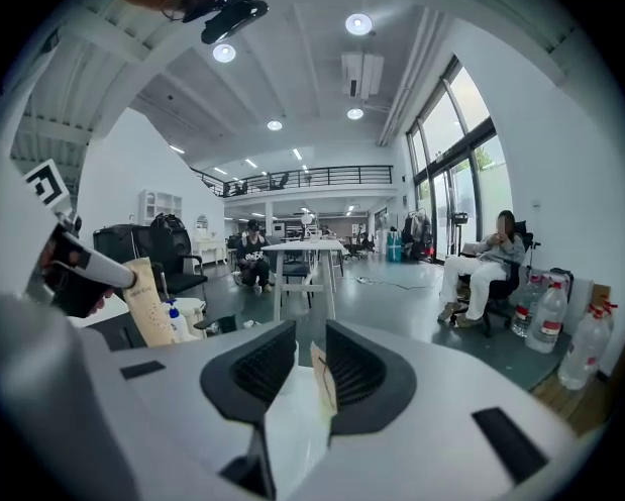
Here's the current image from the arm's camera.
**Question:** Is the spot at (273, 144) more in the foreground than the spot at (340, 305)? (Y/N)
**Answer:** N

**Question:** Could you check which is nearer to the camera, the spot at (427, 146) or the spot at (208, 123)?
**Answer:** The closer one is the spot at (427, 146).

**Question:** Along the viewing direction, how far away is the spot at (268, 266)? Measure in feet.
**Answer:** 6.8 ft from the camera.

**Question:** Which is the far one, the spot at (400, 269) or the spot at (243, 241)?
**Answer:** It would be the spot at (400, 269).

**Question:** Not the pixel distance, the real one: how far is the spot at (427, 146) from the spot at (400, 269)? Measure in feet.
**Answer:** Estimated: 11.1 ft.

